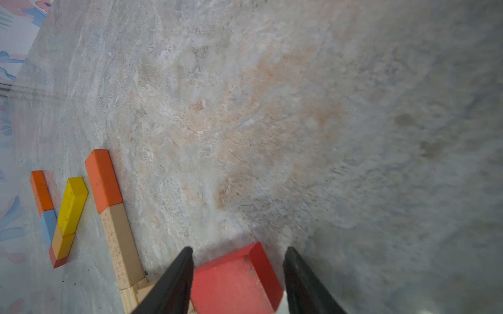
**Question:** Guess how far the red block at [236, 285] is from the lens.
Options: 10.1 cm | 17.7 cm
**Answer:** 10.1 cm

**Question:** Before grasping the red block at [236, 285], what lateral and vertical alignment move is needed? Measure in cm.
**Answer:** Left: 0.3 cm / down: 1.8 cm

**Question:** Question for the scene: gripper goes 7 cm ahead in its facing direction — is the brown block at [126, 263] still beyond it?
Options: No | Yes
**Answer:** No

**Question:** I need to know whether the orange block at [100, 171] is less than 30 cm from the hand's fingertips.
Options: Yes | No
**Answer:** Yes

**Question:** How far must the end effector travel sideways and vertically to aim directly at the brown block at [126, 263]?
Options: left: 10.9 cm / up: 7.2 cm | right: 10.9 cm / up: 7.2 cm | right: 10.9 cm / down: 7.2 cm | left: 10.9 cm / down: 7.2 cm
**Answer:** left: 10.9 cm / down: 7.2 cm

